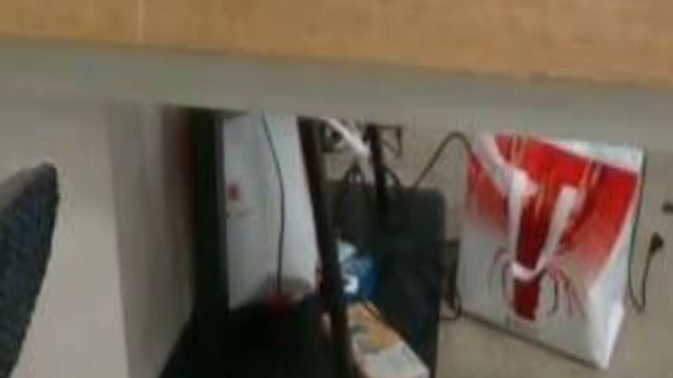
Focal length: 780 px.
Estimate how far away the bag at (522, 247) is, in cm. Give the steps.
Physical size ≈ 27.9 cm
Opposite edges: (460, 242), (627, 258)
Size in pixels = √((627 - 460)² + (258 - 242)²) = 168 px
Depth = focal length × physical size / size in pixels = 780 × 27.9 / 168 = 129.5 cm
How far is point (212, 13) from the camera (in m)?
0.18
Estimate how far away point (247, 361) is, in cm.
121.0
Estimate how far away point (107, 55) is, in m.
0.20
